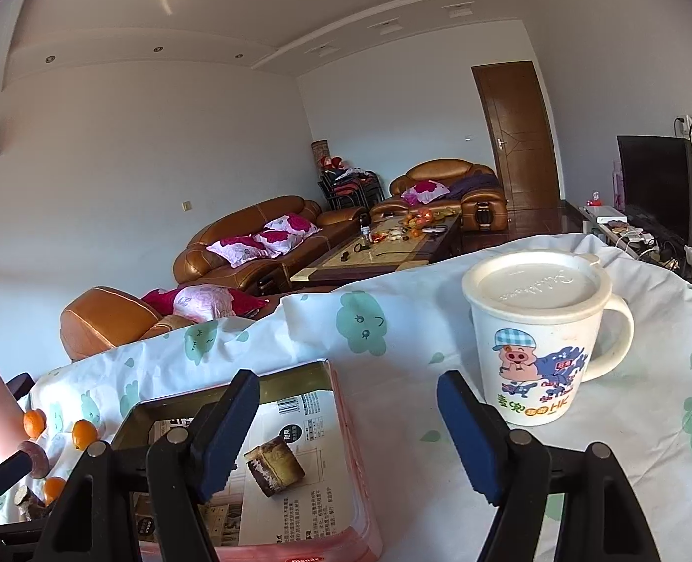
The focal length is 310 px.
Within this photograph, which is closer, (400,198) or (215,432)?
(215,432)

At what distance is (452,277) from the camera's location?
285 mm

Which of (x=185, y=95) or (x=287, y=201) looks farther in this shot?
(x=287, y=201)

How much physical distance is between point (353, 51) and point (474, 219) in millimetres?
3061

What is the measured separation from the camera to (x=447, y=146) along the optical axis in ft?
12.23

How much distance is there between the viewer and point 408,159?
13.181ft

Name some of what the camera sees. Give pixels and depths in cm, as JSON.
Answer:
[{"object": "white lidded cartoon mug", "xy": [539, 340], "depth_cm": 13.1}]

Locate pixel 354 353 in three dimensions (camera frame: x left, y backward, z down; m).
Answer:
(-0.007, -0.264, 0.064)

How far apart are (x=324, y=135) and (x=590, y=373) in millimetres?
4830

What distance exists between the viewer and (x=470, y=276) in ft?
0.60

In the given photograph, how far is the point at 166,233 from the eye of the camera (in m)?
2.41

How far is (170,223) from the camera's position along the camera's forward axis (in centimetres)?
245.0

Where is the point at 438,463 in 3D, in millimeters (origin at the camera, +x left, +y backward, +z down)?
(-59, -160, 114)

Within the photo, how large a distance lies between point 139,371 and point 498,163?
4366 mm

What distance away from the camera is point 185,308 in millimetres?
1259

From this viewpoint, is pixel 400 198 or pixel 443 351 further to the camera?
pixel 400 198

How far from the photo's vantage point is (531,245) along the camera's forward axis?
29.8cm

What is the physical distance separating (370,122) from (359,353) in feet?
14.61
